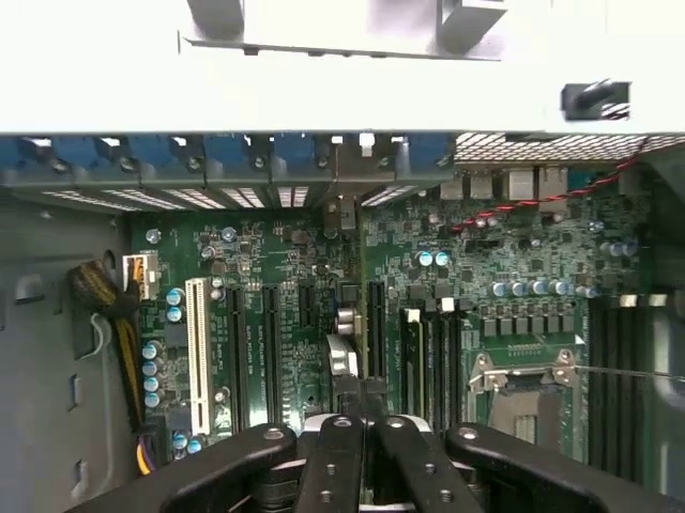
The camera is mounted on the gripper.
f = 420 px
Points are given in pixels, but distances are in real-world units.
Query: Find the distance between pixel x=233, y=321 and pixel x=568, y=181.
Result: Somewhere around 21.8 cm.
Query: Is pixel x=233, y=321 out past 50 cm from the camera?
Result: no
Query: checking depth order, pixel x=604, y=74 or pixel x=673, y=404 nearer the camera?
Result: Should be pixel x=604, y=74.
